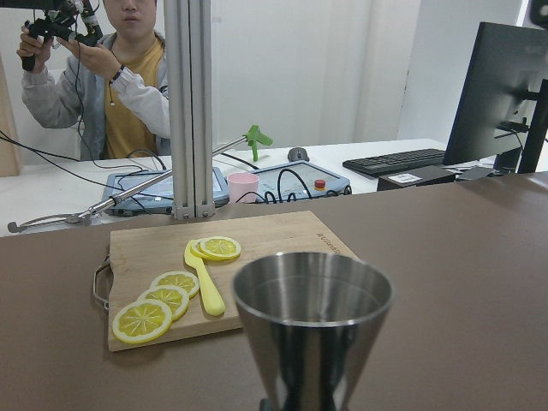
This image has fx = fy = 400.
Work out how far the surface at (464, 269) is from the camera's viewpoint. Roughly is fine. 23 inches
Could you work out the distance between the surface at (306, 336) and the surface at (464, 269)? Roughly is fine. 21 inches
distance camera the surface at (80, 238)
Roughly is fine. 24 inches
